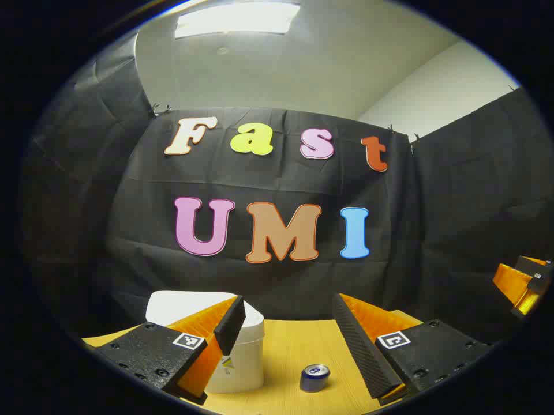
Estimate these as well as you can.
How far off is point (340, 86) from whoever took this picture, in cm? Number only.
154.2

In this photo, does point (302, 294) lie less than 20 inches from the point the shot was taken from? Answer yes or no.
No.

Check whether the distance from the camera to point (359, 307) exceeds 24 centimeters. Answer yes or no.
No.

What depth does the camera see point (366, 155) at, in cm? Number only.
89.6

